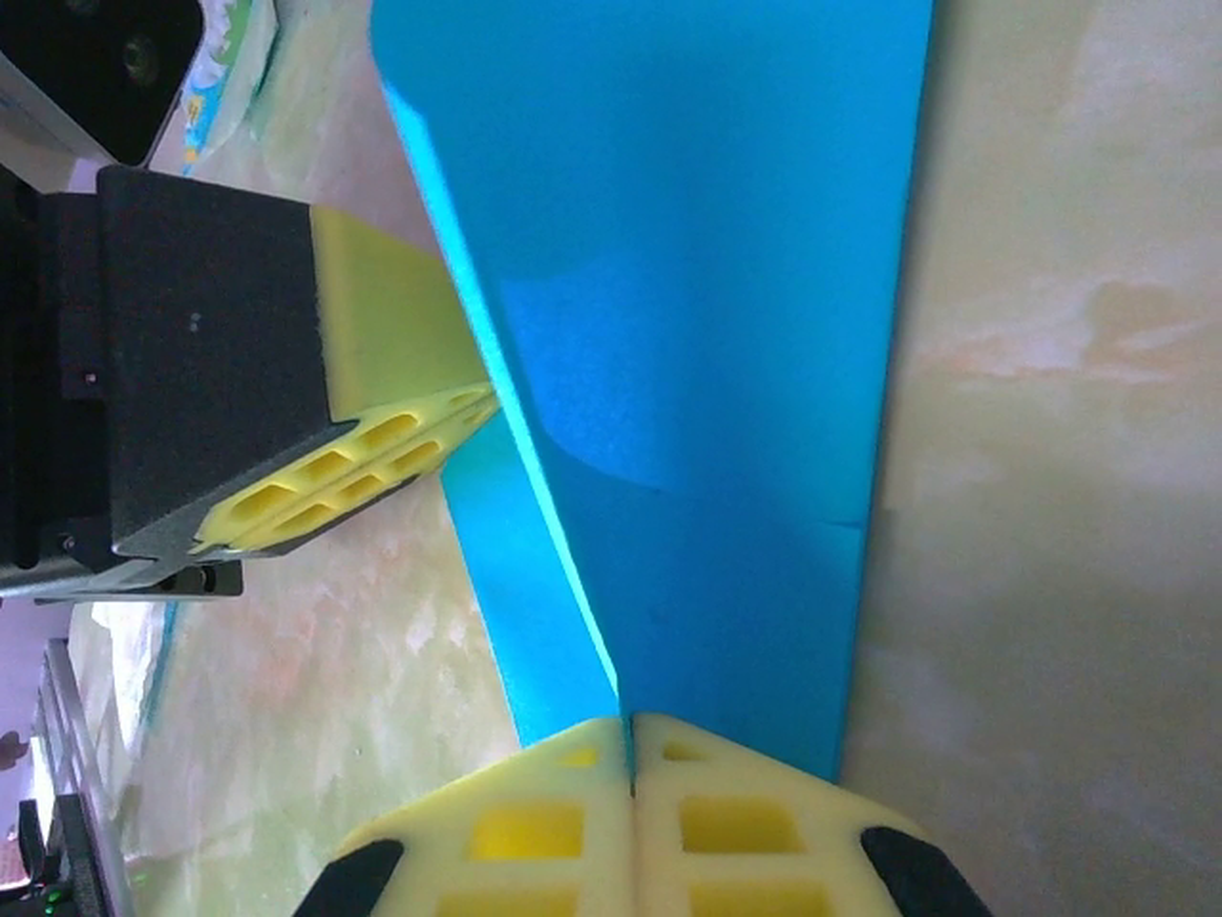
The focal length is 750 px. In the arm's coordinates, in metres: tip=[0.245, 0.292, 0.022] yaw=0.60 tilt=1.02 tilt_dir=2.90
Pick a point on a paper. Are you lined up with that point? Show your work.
Paper: at (726, 289)
Spot straight below the gripper: (691, 743)
Offset right in the picture: about 0.023 m
Offset up in the picture: about 0.052 m
Picture right, in the arm's axes = (cos(yaw), sin(yaw)) = (cos(0.60), sin(0.60)) = (0.825, 0.565)
Picture up, in the arm's axes = (-sin(yaw), cos(yaw)) = (-0.565, 0.825)
Move = offset right * picture right + offset up * picture up = 0.023 * (0.825, 0.565) + 0.052 * (-0.565, 0.825) = (-0.010, 0.056) m
Target = tip + move = (0.245, 0.292) + (-0.010, 0.056) = (0.235, 0.348) m
Distance to move = sqrt((-0.010)^2 + 0.056^2) = 0.057 m
Lined up (within 0.02 m)? 0.057 >= 0.02, so no
